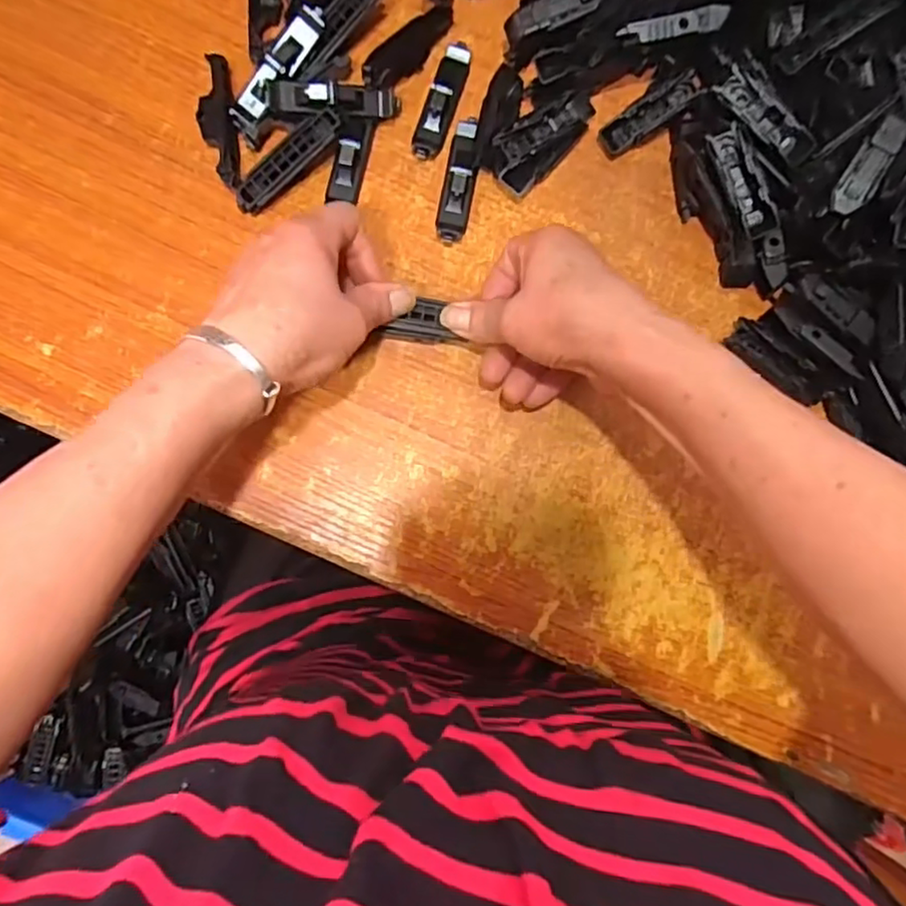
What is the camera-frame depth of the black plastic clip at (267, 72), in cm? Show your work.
Opposite edges: (320, 6), (246, 141)
True size parallel to the image plane ~ 9.2 cm
Size in the image = sqrt((320 - 246)**2 + (141 - 6)**2) = 154 px
Focal length ~ 640 px
Distance = focal length * true size / size in the image = 640 * 9.2 / 154 = 38.2 cm
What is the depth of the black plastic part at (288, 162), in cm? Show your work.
Opposite edges: (237, 206), (339, 118)
True size parallel to the image plane ~ 7.9 cm
Size in the image = sqrt((339 - 237)**2 + (206 - 118)**2) = 135 px
Distance = focal length * true size / size in the image = 640 * 7.9 / 135 = 37.5 cm
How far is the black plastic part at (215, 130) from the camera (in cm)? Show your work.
Opposite edges: (212, 53), (228, 189)
True size parallel to the image plane ~ 8.2 cm
Size in the image = sqrt((228 - 212)**2 + (189 - 53)**2) = 137 px
Distance = focal length * true size / size in the image = 640 * 8.2 / 137 = 38.3 cm
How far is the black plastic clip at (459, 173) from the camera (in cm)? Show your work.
Opposite edges: (470, 117), (448, 242)
True size parallel to the image plane ~ 7.8 cm
Size in the image = sqrt((470 - 448)**2 + (242 - 117)**2) = 127 px
Distance = focal length * true size / size in the image = 640 * 7.8 / 127 = 39.3 cm
